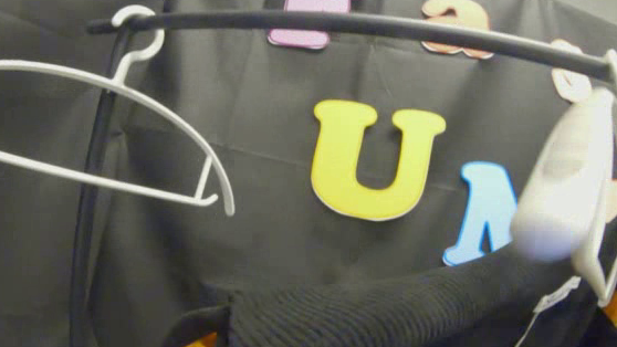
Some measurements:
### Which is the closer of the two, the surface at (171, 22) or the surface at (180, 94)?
the surface at (171, 22)

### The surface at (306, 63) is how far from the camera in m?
roughly 0.868 m

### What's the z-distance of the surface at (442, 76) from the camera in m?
roughly 0.829 m

